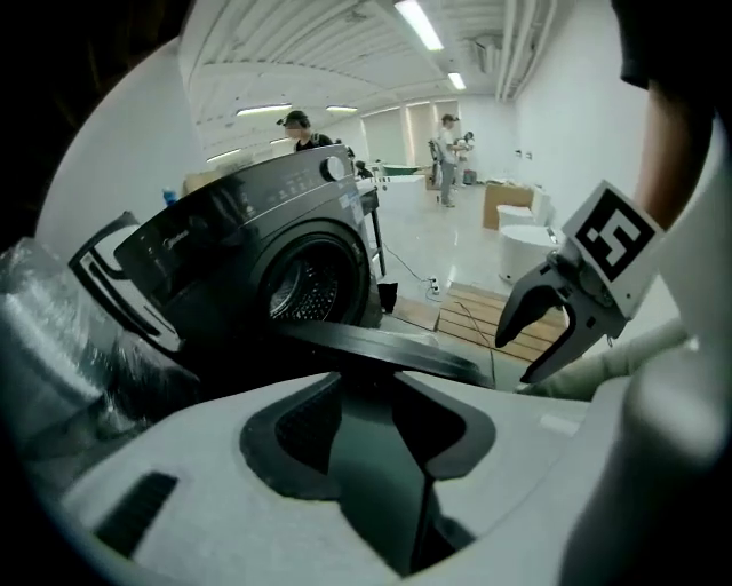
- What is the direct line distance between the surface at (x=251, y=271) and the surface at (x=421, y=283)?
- Around 1511 millimeters, point to point.
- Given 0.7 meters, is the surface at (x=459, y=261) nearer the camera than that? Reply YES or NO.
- NO
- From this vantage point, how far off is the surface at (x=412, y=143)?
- Close to 4465 millimeters.
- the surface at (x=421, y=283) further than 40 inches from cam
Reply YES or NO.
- YES
